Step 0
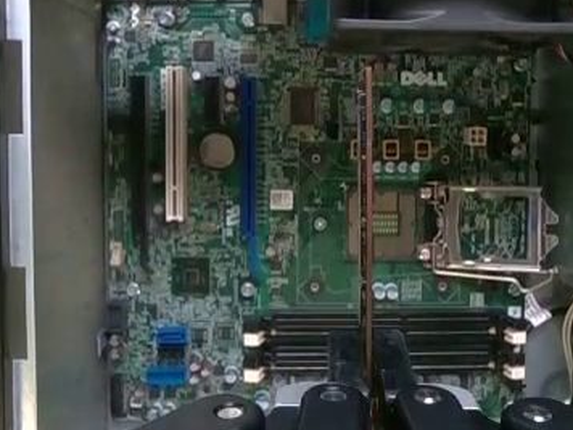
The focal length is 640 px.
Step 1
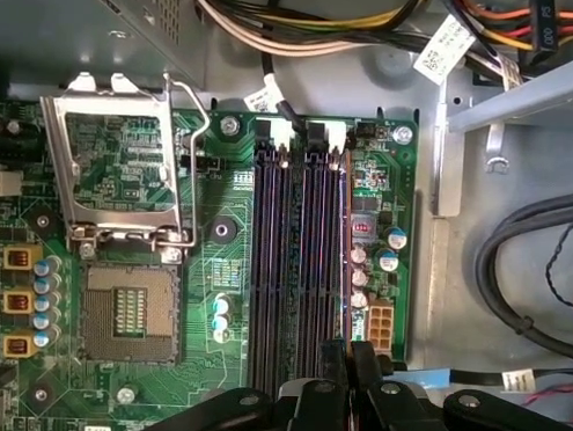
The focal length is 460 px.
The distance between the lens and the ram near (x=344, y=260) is eighteen centimetres.
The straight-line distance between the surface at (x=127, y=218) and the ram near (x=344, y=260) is nine centimetres.
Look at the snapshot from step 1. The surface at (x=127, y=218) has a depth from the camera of nineteen centimetres.
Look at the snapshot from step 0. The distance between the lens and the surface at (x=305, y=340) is thirty-eight centimetres.
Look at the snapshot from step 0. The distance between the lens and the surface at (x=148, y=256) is thirty-eight centimetres.
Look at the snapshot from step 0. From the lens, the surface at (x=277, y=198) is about thirty-seven centimetres away.
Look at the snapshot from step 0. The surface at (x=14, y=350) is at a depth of twenty-three centimetres.
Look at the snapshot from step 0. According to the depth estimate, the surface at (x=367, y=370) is fifteen centimetres from the camera.
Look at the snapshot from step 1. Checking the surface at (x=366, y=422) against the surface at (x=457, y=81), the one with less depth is the surface at (x=366, y=422).
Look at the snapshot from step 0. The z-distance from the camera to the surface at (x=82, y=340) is thirty-five centimetres.
